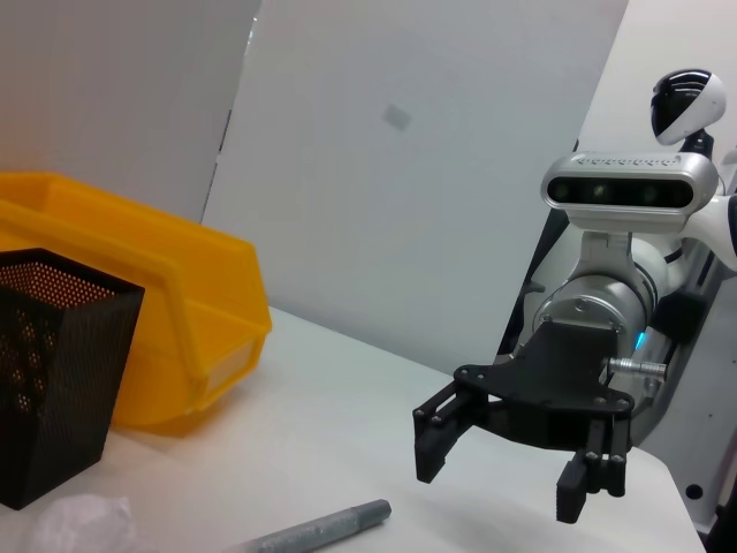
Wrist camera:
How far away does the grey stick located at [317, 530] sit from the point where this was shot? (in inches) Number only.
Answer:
15.6
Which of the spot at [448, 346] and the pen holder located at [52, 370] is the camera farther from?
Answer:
spot at [448, 346]
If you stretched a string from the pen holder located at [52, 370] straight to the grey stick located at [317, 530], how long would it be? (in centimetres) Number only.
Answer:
16.8
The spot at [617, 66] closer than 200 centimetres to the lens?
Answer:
no
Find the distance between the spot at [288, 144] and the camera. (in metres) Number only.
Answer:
0.857
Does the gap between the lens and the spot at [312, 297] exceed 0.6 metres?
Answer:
yes
